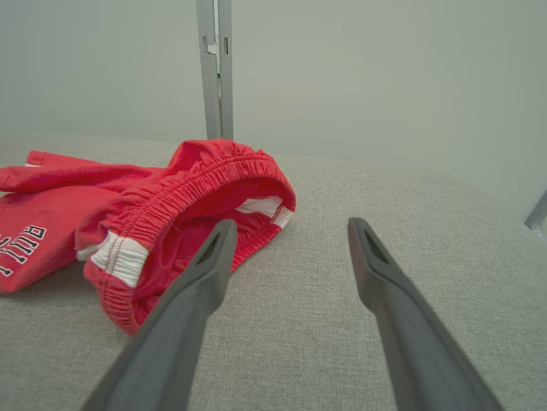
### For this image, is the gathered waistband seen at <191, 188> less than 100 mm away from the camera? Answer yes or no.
No.

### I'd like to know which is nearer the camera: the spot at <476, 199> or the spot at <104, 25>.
spot at <476, 199>

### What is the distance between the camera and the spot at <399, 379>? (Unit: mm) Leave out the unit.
63

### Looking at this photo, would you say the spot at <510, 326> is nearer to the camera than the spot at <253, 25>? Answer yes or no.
Yes.

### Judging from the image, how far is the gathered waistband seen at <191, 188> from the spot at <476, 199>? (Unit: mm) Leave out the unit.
395

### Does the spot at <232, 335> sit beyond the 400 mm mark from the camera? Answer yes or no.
No.

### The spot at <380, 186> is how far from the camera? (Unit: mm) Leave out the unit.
381

